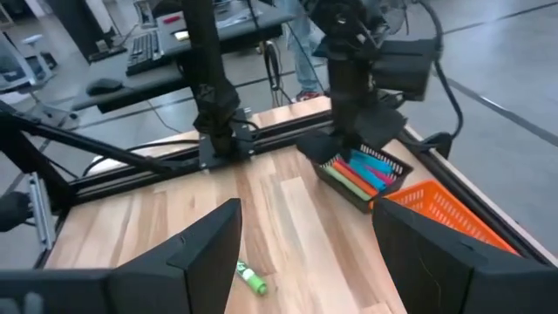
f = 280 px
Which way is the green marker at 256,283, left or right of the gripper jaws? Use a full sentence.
Aligning the TCP with the green marker at 256,283 requires a shift to the left.
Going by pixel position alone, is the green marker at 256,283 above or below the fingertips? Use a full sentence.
The green marker at 256,283 appears below the fingertips in the photo.
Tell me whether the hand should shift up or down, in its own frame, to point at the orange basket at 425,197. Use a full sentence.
In the end effector's frame, pointing straight at the orange basket at 425,197 requires the gripper to move down.
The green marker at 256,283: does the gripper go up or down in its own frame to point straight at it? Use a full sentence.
For pointing at the green marker at 256,283, the required vertical shift in the tool frame is down.
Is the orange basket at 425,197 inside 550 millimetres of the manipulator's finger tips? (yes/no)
Yes.
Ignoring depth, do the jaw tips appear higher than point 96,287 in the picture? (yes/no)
Yes.
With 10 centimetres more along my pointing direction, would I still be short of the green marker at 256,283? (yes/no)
Yes.
